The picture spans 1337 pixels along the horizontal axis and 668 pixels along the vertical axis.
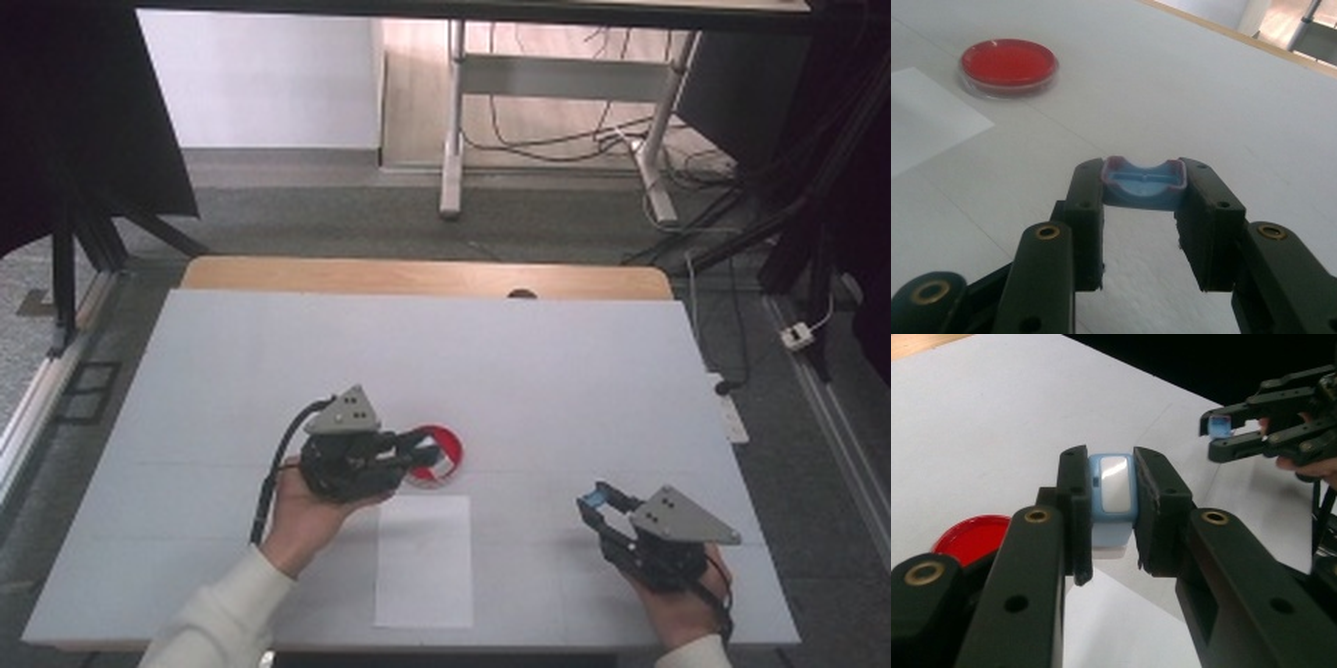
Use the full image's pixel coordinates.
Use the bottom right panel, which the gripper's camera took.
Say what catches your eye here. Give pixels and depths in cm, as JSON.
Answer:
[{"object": "blue cap", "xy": [1216, 425], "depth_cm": 26.6}]

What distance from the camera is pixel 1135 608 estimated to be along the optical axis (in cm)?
21.4

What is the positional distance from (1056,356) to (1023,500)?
0.921 feet

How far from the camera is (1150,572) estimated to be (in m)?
0.095

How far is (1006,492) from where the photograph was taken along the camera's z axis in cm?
25.0

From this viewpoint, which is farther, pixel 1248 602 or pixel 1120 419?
pixel 1120 419

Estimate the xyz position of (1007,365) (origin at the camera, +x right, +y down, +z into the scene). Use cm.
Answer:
(-14.1, -17.9, 38.7)

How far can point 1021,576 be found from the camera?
0.189 ft

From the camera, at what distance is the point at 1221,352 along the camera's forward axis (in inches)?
23.48

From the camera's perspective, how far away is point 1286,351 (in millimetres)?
572

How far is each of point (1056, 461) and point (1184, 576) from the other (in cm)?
22.6

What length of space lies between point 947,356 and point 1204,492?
351 mm

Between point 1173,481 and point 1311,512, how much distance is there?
316 mm

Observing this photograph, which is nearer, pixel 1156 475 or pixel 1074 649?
pixel 1156 475

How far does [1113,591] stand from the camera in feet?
0.714

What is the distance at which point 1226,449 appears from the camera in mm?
251

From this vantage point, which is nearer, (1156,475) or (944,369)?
(1156,475)

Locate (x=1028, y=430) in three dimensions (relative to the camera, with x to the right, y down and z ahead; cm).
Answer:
(-9.0, -7.4, 31.0)
